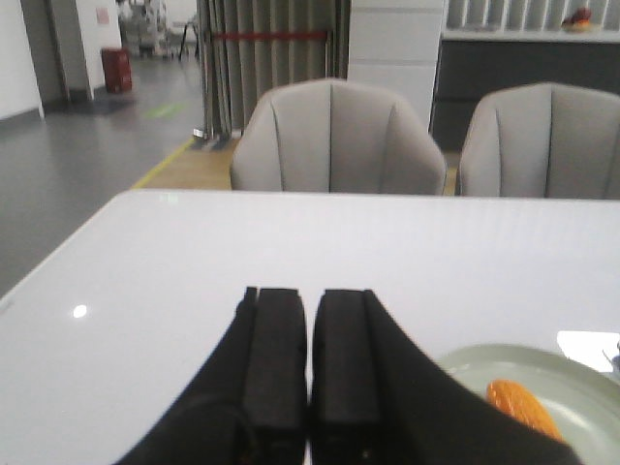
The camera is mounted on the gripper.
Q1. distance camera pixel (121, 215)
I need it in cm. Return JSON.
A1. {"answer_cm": 78.1}

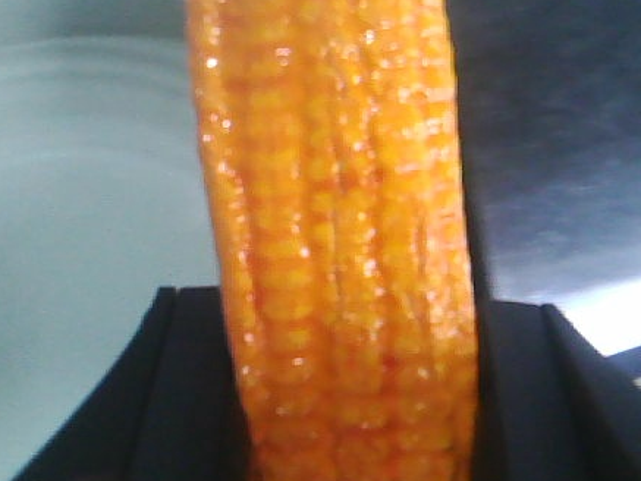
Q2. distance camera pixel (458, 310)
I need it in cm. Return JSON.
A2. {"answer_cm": 9.5}

